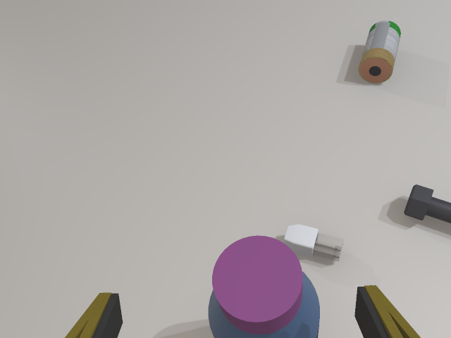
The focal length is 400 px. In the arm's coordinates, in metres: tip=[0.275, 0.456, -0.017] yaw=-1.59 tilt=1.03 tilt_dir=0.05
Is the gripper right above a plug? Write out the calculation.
Plug: at (313, 242)
Spot straight below the gripper: (240, 308)
Gap right in the picture ~ 0.035 m
Gap up in the picture ~ 0.065 m
Picture right, in the arm's axes = (cos(yaw), sin(yaw)) = (cos(-1.59), sin(-1.59)) = (-0.019, -1.000)
Picture up, in the arm's axes = (-sin(yaw), cos(yaw)) = (1.000, -0.019)
Move = gap right * picture right + gap up * picture up = 0.035 * (-0.019, -1.000) + 0.065 * (1.000, -0.019) = (0.064, -0.036) m
Target = tip + move = (0.275, 0.456) + (0.064, -0.036) = (0.339, 0.420) m
Distance to move = sqrt(0.064**2 + (-0.036)**2) = 0.073 m
Lined up (within 0.02 m)? 0.073 >= 0.02, so no
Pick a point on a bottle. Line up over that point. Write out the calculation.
Bottle: at (262, 293)
Spot straight below the gripper: (240, 308)
Gap right in the picture ~ 0.008 m
Gap up in the picture ~ 0.004 m
Picture right, in the arm's axes = (cos(yaw), sin(yaw)) = (cos(-1.59), sin(-1.59)) = (-0.019, -1.000)
Picture up, in the arm's axes = (-sin(yaw), cos(yaw)) = (1.000, -0.019)
Move = gap right * picture right + gap up * picture up = 0.008 * (-0.019, -1.000) + 0.004 * (1.000, -0.019) = (0.004, -0.008) m
Target = tip + move = (0.275, 0.456) + (0.004, -0.008) = (0.279, 0.448) m
Distance to move = sqrt(0.004**2 + (-0.008)**2) = 0.009 m
Lined up to begin with (within 0.02 m)? 0.009 < 0.02, so yes
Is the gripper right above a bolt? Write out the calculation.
Bolt: at (447, 211)
Spot straight below the gripper: (240, 308)
Gap right in the picture ~ 0.113 m
Gap up in the picture ~ 0.077 m
Picture right, in the arm's axes = (cos(yaw), sin(yaw)) = (cos(-1.59), sin(-1.59)) = (-0.019, -1.000)
Picture up, in the arm's axes = (-sin(yaw), cos(yaw)) = (1.000, -0.019)
Move = gap right * picture right + gap up * picture up = 0.113 * (-0.019, -1.000) + 0.077 * (1.000, -0.019) = (0.075, -0.114) m
Target = tip + move = (0.275, 0.456) + (0.075, -0.114) = (0.350, 0.342) m
Distance to move = sqrt(0.075**2 + (-0.114)**2) = 0.136 m
Lined up (within 0.02 m)? 0.136 >= 0.02, so no
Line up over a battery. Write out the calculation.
Battery: at (380, 52)
Spot straight below the gripper: (240, 308)
Gap right in the picture ~ 0.106 m
Gap up in the picture ~ 0.215 m
Picture right, in the arm's axes = (cos(yaw), sin(yaw)) = (cos(-1.59), sin(-1.59)) = (-0.019, -1.000)
Picture up, in the arm's axes = (-sin(yaw), cos(yaw)) = (1.000, -0.019)
Move = gap right * picture right + gap up * picture up = 0.106 * (-0.019, -1.000) + 0.215 * (1.000, -0.019) = (0.213, -0.110) m
Target = tip + move = (0.275, 0.456) + (0.213, -0.110) = (0.488, 0.346) m
Distance to move = sqrt(0.213**2 + (-0.110)**2) = 0.240 m
Lined up to begin with (within 0.02 m)? 0.240 >= 0.02, so no
